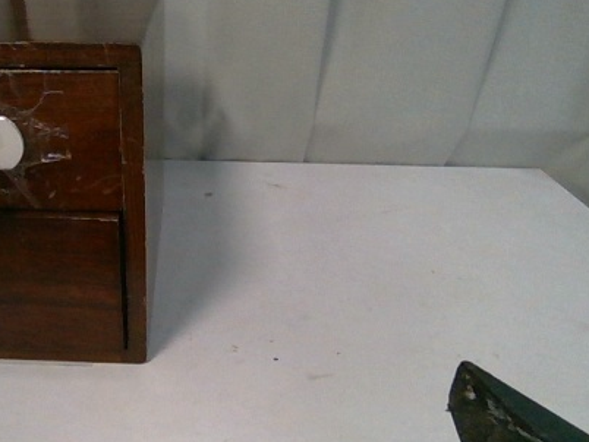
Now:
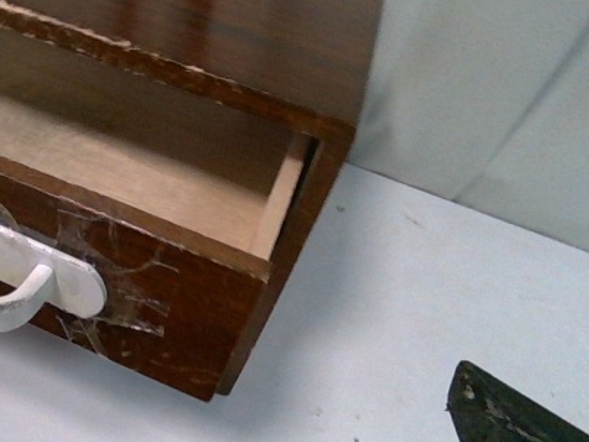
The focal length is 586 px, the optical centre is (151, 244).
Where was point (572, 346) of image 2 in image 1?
[437, 233]
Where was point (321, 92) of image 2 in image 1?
[106, 34]
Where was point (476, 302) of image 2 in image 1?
[348, 226]
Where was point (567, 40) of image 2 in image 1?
out of view
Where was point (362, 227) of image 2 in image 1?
[232, 201]
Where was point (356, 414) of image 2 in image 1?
[270, 340]
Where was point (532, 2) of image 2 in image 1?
out of view
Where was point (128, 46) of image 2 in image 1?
out of view
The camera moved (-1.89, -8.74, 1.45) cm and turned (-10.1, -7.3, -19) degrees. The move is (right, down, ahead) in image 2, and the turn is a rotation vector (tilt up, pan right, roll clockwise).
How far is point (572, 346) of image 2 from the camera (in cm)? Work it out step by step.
In image 1: (437, 233)
Lens distortion: small
Without the rotation = (437, 233) rotated by (10.1, 7.3, 19) degrees = (541, 241)
Parallax in y = 241 - 346 = -105 px
Pixels from centre = 241 - 244 = -3 px
Depth = (focal length × move down - pixels from centre × move ahead) / parallax = (586 × (-8.74) - (-3) × 1.45) / (-105) = (-5121.64 - (-4.35)) / (-105) = -5117.29 / (-105) = 48.7 cm
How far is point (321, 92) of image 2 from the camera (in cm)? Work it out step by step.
In image 1: (106, 34)
Lens distortion: small
Without the rotation = (106, 34) rotated by (10.1, 7.3, 19) degrees = (274, -83)
Parallax in y = -83 - 92 = -175 px
Pixels from centre = -83 - 244 = -327 px
Depth = (focal length × move down - pixels from centre × move ahead) / parallax = (586 × (-8.74) - (-327) × 1.45) / (-175) = (-5121.64 - (-474.15)) / (-175) = -4647.49 / (-175) = 26.6 cm
